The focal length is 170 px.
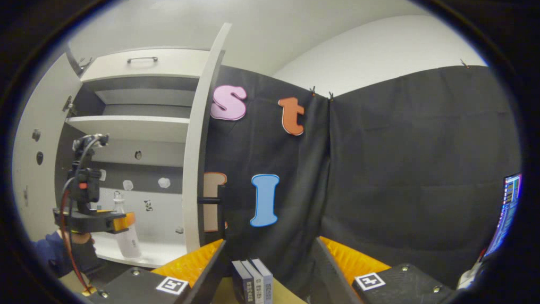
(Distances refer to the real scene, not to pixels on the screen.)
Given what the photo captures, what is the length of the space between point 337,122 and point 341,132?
3.83 inches

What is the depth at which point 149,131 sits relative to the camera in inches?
19.74

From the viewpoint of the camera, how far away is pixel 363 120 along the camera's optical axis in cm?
91.0

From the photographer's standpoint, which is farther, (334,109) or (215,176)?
(334,109)

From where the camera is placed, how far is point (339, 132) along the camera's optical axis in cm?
105.2

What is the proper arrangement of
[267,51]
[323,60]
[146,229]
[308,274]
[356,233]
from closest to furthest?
[146,229], [356,233], [308,274], [323,60], [267,51]

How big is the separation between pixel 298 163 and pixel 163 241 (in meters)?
0.900

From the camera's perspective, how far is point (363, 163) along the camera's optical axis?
2.795ft

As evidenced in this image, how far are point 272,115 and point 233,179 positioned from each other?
48.0 cm

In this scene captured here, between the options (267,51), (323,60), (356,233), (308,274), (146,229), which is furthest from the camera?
(267,51)

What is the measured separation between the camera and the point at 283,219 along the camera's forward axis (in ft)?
2.989

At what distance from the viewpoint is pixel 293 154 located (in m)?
1.013

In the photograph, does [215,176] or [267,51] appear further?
[267,51]

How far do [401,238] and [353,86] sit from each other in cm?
116.4

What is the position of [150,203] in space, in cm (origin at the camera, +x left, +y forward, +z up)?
(55.3, 60.7, -25.0)

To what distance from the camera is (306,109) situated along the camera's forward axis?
1129 millimetres

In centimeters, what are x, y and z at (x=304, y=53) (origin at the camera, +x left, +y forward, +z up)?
(-41.4, 171.5, 136.1)

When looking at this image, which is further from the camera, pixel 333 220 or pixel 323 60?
pixel 323 60

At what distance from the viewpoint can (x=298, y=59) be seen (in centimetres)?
178.4

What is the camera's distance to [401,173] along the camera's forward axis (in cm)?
64.6

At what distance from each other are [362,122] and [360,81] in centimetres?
43.4

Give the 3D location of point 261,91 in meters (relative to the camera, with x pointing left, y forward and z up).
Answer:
(0.050, 1.016, 0.432)

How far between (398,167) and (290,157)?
61.3 cm
